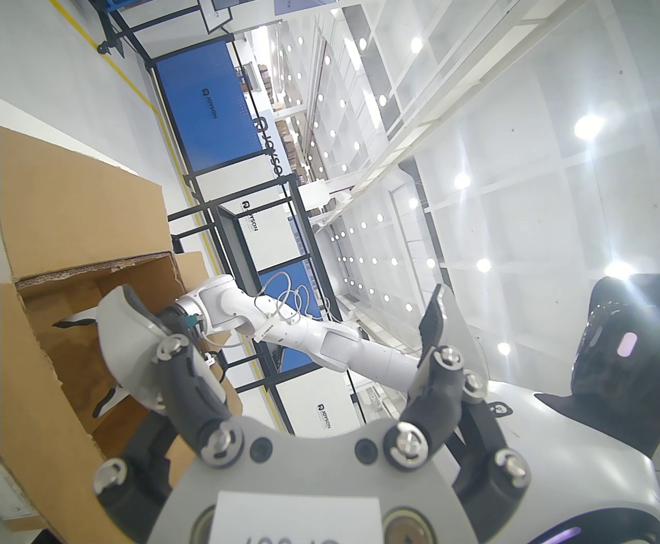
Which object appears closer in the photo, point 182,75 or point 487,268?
point 182,75

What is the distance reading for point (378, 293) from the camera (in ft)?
22.14

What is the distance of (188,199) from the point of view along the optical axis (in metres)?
3.01

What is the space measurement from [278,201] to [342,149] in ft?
17.14

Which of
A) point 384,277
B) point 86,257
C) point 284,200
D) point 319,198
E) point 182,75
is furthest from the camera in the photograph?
point 384,277

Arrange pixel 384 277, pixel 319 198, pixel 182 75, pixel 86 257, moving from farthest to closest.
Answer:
pixel 384 277 → pixel 319 198 → pixel 182 75 → pixel 86 257

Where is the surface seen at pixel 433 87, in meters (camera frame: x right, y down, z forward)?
(1.782, -2.856, 3.565)

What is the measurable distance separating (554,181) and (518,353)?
2629 mm

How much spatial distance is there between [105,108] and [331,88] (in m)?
4.72

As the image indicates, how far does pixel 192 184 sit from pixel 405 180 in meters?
4.05

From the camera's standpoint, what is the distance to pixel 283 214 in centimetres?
320.1

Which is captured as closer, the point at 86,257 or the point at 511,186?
the point at 86,257

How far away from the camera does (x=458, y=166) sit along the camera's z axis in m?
4.03

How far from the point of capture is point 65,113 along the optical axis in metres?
1.29

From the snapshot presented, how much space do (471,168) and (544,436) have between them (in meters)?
4.62

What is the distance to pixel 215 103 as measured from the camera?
9.842ft

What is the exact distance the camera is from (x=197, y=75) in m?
2.94

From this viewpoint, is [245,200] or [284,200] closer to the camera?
[284,200]

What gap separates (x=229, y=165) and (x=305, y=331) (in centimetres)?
320.5

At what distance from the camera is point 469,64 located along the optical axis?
9.904 ft

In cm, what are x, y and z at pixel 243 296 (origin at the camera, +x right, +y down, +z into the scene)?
(-13.5, 3.8, 46.1)

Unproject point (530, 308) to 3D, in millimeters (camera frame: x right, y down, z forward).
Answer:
(3236, 490, 3555)

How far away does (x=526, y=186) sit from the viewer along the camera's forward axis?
3.19 m
